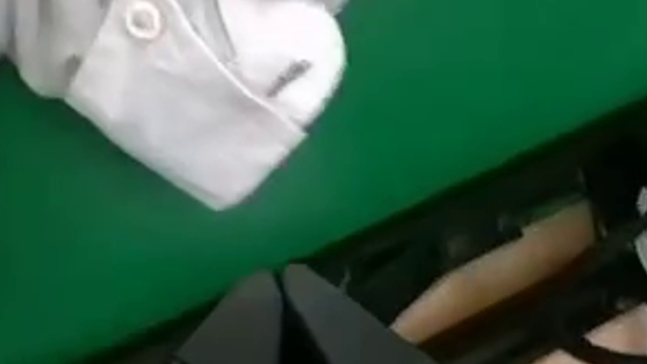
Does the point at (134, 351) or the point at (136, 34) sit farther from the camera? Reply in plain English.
Looking at the point at (134, 351) and the point at (136, 34), the one further back is the point at (134, 351).

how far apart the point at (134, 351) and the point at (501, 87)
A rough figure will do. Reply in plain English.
Taking depth into account, the point at (134, 351) and the point at (501, 87) are 165 millimeters apart.

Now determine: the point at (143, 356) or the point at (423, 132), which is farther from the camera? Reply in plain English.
Of the two, the point at (143, 356) and the point at (423, 132), the farther is the point at (423, 132).

